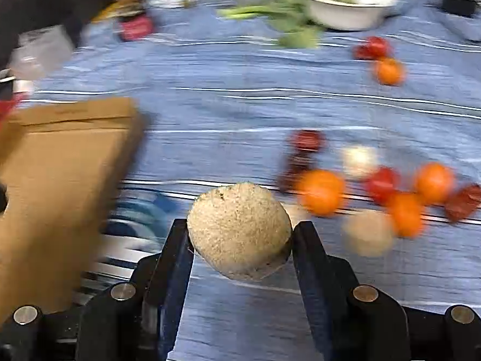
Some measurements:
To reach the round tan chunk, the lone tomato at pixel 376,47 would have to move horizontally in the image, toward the left.
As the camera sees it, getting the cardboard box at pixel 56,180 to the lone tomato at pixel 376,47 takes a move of 14 inches right, 6 inches up and 2 inches forward.
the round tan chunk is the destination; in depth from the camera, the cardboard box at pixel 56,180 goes closer
